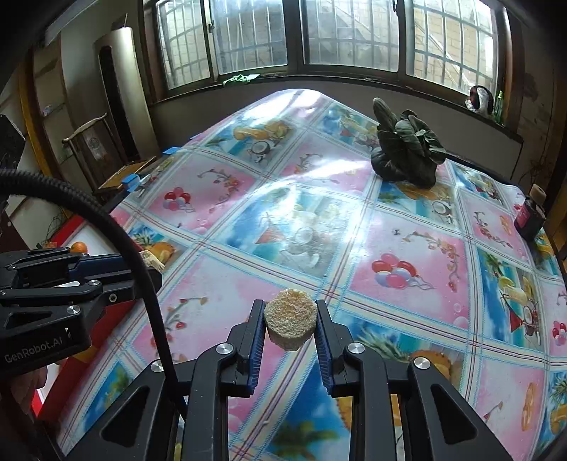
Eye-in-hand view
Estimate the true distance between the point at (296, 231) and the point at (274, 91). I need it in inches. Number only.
48.1

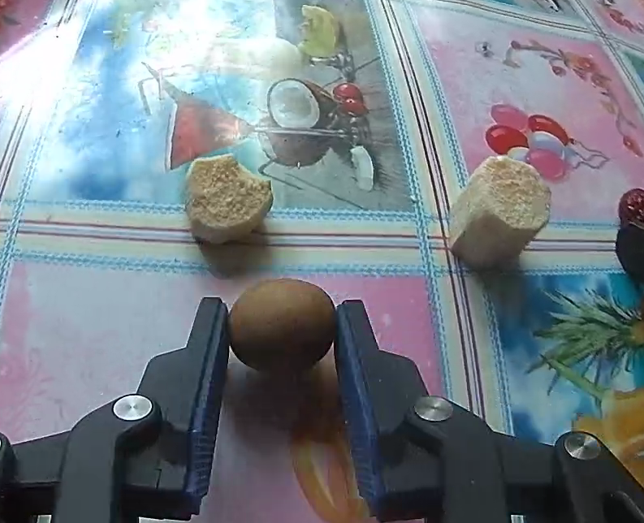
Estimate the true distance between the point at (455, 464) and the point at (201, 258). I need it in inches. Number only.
3.8

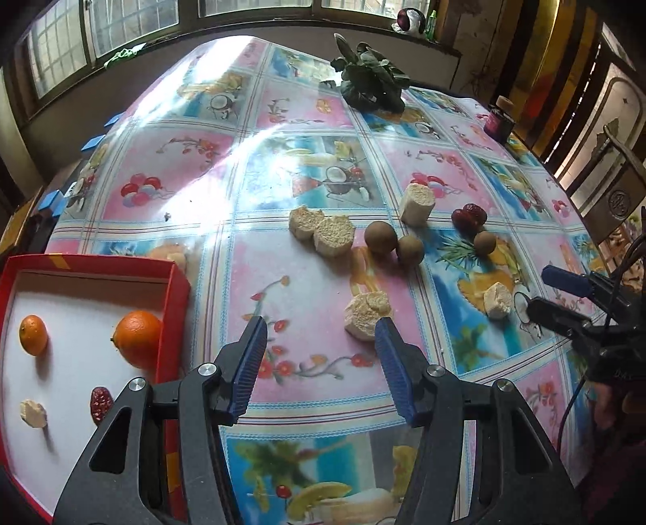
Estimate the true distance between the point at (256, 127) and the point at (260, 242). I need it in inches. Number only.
7.1

